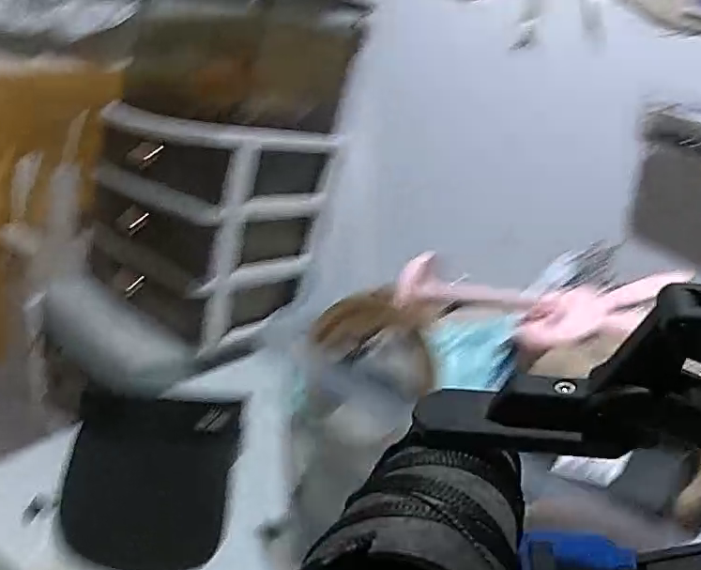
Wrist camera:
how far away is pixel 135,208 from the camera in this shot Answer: 76.8 cm
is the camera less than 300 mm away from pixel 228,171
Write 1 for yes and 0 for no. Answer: 0
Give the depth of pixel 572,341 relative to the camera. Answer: 39.0 cm
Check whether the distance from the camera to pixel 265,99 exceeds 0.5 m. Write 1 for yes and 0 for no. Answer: 1
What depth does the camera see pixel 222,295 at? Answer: 73.4 cm
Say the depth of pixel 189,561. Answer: 42.0 cm
